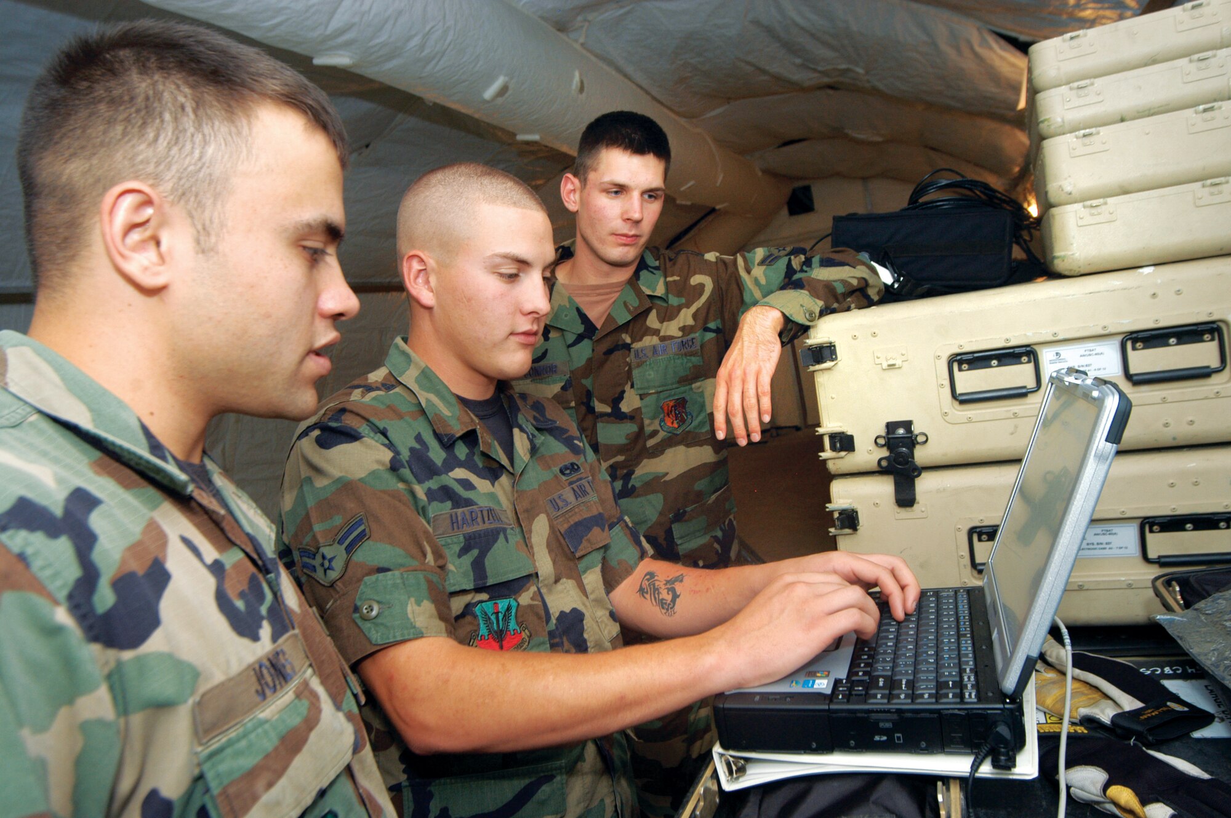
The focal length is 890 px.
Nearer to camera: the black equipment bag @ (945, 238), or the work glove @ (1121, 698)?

work glove

